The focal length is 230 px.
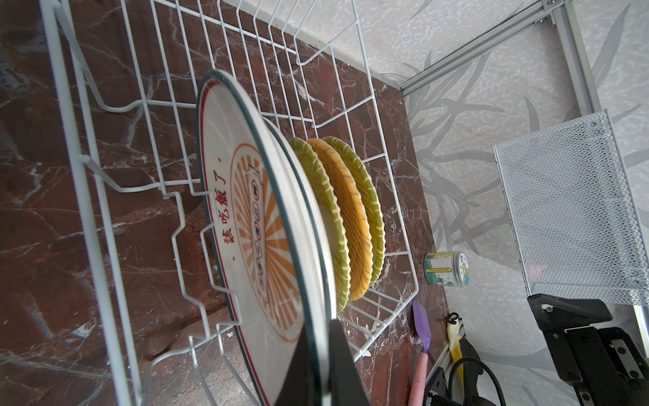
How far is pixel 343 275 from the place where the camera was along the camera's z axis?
0.18 metres

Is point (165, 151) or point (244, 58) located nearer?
point (165, 151)

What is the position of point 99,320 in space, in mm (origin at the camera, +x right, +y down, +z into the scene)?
(-189, 94, 192)

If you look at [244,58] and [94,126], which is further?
[244,58]

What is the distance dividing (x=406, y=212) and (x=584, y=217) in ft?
1.25

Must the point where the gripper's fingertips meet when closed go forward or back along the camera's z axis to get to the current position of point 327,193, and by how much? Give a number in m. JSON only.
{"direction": "forward", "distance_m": 0.081}

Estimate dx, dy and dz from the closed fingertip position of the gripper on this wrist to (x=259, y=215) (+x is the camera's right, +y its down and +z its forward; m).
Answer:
(-0.038, -0.043, 0.039)

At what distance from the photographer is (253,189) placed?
0.430ft

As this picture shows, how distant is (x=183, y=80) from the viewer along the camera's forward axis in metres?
0.27

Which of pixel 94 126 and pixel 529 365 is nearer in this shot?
pixel 94 126

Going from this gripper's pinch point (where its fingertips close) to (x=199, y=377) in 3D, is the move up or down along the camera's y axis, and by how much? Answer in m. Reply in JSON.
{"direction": "down", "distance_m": 0.116}

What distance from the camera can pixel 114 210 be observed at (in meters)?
0.21

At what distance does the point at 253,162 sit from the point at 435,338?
68.0cm

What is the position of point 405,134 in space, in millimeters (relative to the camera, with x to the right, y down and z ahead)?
(245, -191, 684)

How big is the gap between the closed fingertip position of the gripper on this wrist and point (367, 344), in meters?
0.19

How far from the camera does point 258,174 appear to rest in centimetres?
12.0

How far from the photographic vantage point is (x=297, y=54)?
0.41 m

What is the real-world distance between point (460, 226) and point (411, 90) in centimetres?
44.4

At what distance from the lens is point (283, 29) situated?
398mm

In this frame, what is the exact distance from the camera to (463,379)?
0.61m

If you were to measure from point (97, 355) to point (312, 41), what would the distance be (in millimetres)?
533

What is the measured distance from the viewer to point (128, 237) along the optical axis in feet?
0.70

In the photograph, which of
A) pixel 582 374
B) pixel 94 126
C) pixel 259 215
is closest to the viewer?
pixel 259 215

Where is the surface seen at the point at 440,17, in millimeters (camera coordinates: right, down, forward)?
(270, -400, 525)

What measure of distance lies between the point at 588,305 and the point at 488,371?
41.0 cm

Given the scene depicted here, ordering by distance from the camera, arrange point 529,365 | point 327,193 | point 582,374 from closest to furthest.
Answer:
point 327,193, point 582,374, point 529,365

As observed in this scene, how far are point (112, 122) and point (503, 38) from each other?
83.4 centimetres
